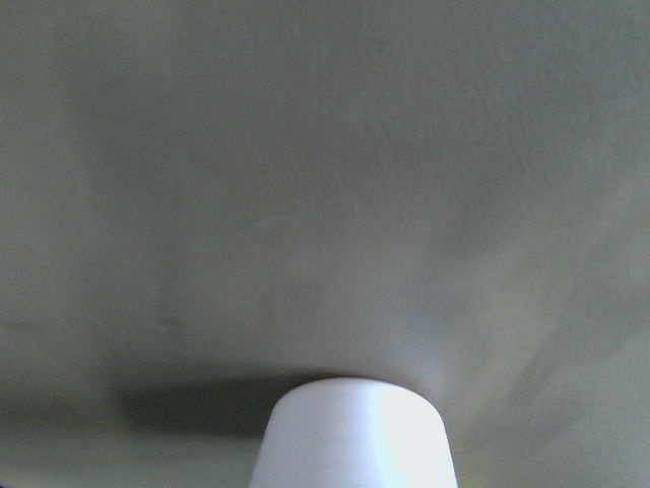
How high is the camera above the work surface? 7.2 centimetres
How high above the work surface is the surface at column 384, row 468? 2.8 centimetres
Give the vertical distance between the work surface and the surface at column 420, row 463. 2.4 centimetres
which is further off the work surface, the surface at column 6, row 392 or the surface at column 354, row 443 the surface at column 354, row 443
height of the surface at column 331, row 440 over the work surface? 2.1 centimetres
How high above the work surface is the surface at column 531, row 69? 0.0 centimetres
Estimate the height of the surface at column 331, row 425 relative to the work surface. 1.7 centimetres
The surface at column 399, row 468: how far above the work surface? 2.7 centimetres
